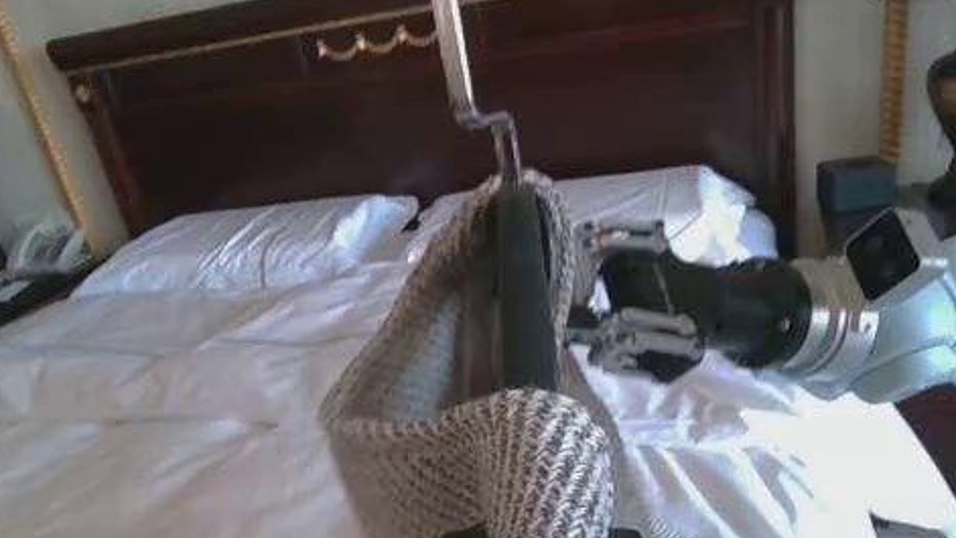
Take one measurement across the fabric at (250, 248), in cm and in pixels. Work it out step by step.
Real span ≈ 78.8 cm
Edge pixels: (99, 267), (401, 230)
Span in pixels = √((401 − 99)² + (267 − 230)²) = 304 px
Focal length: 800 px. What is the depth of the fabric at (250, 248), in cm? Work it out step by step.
Distance = focal length × real span ÷ span in pixels = 800 × 78.8 ÷ 304 = 207.4 cm
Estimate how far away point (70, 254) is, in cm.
233.7
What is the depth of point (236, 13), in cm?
202.1
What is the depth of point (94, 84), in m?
2.211
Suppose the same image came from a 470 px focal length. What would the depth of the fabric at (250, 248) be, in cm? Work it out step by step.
Distance = focal length × real span ÷ span in pixels = 470 × 78.8 ÷ 304 = 121.8 cm
